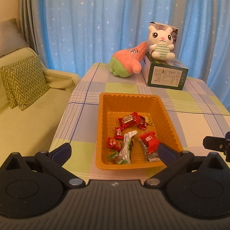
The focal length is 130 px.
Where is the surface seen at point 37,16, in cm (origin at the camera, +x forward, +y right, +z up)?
(84.3, -75.6, 94.8)

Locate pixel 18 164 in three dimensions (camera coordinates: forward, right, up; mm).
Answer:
(70, -68, -35)

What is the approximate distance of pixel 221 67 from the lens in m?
0.726

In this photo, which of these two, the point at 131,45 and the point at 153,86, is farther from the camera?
the point at 131,45

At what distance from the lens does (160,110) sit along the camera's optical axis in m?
0.420

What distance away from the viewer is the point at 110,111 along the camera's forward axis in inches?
18.48

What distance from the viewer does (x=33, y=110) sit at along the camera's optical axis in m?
0.928

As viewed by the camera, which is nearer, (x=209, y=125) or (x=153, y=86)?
(x=209, y=125)

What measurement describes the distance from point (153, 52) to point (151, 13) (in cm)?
43.0

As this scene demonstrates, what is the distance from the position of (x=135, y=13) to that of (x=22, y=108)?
114.7 cm

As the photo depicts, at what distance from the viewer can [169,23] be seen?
0.657 metres

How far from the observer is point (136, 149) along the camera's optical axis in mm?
363

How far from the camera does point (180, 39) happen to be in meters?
0.671

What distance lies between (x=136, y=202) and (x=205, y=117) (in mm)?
591

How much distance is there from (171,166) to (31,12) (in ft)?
5.076

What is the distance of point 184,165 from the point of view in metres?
0.074

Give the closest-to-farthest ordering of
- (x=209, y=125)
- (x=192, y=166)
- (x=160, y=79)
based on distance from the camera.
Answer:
(x=192, y=166)
(x=209, y=125)
(x=160, y=79)

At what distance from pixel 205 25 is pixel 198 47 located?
187 millimetres

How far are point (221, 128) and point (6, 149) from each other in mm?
1202

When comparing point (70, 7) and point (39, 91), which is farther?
point (39, 91)

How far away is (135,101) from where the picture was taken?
458mm

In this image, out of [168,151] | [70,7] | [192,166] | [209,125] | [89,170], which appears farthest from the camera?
[70,7]

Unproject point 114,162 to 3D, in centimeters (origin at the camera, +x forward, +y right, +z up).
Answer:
(31.8, -0.2, -11.9)
